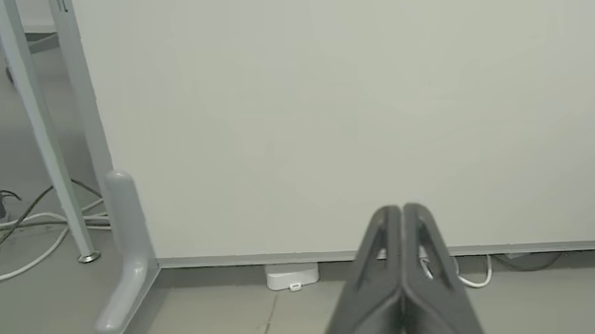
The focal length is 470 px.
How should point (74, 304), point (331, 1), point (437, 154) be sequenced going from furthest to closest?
point (74, 304), point (437, 154), point (331, 1)

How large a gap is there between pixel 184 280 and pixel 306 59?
1.607 feet

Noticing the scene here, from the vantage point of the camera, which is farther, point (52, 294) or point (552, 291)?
point (52, 294)

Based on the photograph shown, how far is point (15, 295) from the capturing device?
0.952 m

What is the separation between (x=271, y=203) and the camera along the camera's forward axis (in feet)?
2.592

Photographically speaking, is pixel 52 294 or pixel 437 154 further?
pixel 52 294

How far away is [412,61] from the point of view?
0.661 meters

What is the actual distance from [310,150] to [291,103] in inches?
3.15

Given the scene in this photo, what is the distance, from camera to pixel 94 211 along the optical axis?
1125 mm

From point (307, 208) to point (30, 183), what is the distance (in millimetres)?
899

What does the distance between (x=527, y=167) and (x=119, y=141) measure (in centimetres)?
63.4

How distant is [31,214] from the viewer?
1203mm

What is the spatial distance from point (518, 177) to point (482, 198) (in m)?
0.069

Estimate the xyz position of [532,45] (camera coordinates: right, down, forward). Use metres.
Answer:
(0.337, -0.181, 0.625)

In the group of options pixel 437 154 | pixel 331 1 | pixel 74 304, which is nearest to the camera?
pixel 331 1

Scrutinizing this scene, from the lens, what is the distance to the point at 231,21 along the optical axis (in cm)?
67.2

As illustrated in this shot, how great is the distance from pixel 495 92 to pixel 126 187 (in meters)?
0.586

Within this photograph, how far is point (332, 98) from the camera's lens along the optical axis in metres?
0.701

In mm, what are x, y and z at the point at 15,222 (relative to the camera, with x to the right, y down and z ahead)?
(-581, 119, 1137)

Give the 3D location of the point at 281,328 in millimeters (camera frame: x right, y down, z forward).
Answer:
(-24, 266, 784)

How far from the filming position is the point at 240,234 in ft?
2.703

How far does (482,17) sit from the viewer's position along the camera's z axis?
0.621m
